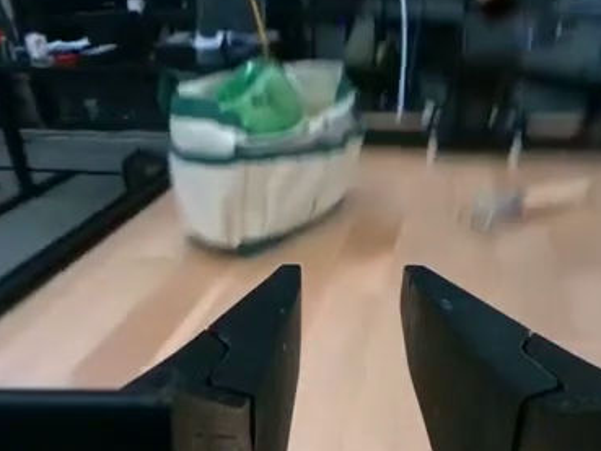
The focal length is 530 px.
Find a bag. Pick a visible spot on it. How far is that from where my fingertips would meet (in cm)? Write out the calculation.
Where the fingertips would meet: pixel (349, 288), depth ≈ 11.0 cm
Bag: pixel (261, 173), depth ≈ 45.9 cm
Ahead = object depth - fingertip depth = 45.9 - 11.0 = 34.9 cm
Right of the fingertips ≈ -4.4 cm
Down from the fingertips ≈ -3.8 cm
Straight-line distance = √(ahead² + right² + down²) = √(34.9² + (-4.4)² + (-3.8)²) = 35.4 cm
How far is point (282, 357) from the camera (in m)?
0.076
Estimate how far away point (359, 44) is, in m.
2.756
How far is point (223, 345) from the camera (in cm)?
6.9
